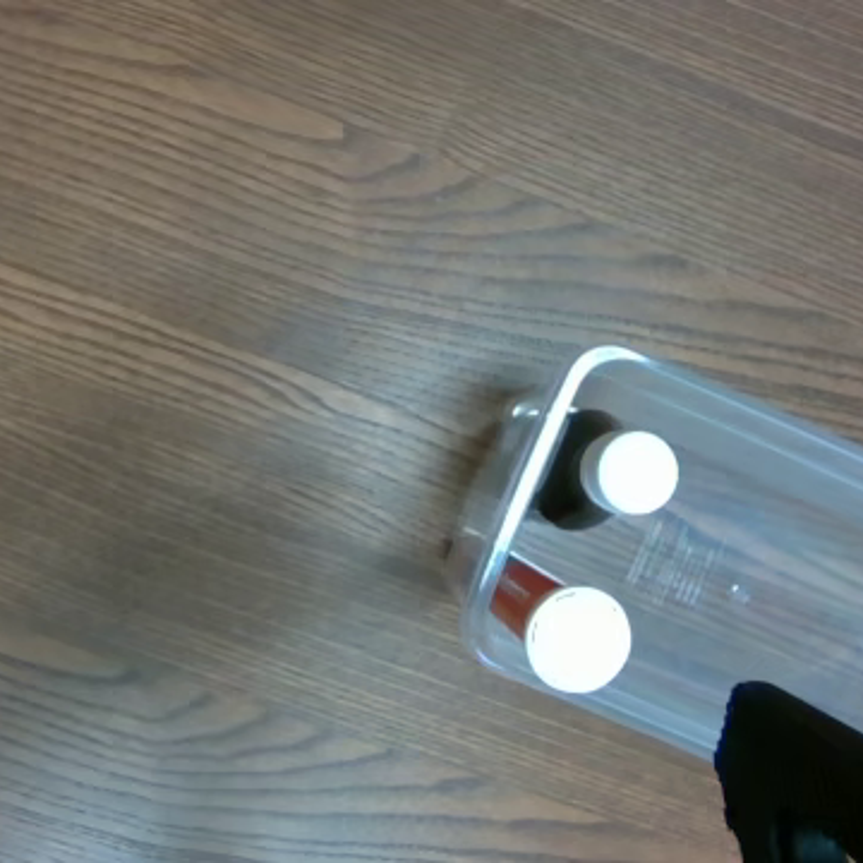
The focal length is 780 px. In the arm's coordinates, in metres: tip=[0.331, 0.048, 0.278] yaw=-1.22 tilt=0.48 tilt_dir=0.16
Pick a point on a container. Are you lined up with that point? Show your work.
Container: pixel (804, 571)
Where the gripper would land: (287, 511)
Error right in the image ≈ 0.269 m
Error up in the image ≈ -0.031 m
Image right, in the arm's axes = (cos(yaw), sin(yaw)) = (cos(-1.22), sin(-1.22)) = (0.344, -0.939)
Image up, in the arm's axes = (-sin(yaw), cos(yaw)) = (0.939, 0.344)
Move = error right × image right + error up × image up = 0.269 × (0.344, -0.939) + (-0.031) × (0.939, 0.344) = (0.063, -0.263) m
New position = tip + move = (0.331, 0.048) + (0.063, -0.263) = (0.394, -0.215) m
Distance to move = √(0.063² + (-0.263)²) = 0.270 m
Lined up (within 0.02 m)? 0.270 ≥ 0.02, so no
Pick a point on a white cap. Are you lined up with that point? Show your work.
White cap: pixel (578, 624)
Where the gripper would land: (287, 511)
Error right in the image ≈ 0.089 m
Error up in the image ≈ -0.023 m
Image right, in the arm's axes = (cos(yaw), sin(yaw)) = (cos(-1.22), sin(-1.22)) = (0.344, -0.939)
Image up, in the arm's axes = (-sin(yaw), cos(yaw)) = (0.939, 0.344)
Move = error right × image right + error up × image up = 0.089 × (0.344, -0.939) + (-0.023) × (0.939, 0.344) = (0.009, -0.091) m
New position = tip + move = (0.331, 0.048) + (0.009, -0.091) = (0.340, -0.043) m
Distance to move = √(0.009² + (-0.091)²) = 0.091 m
Lined up (within 0.02 m)? 0.091 ≥ 0.02, so no
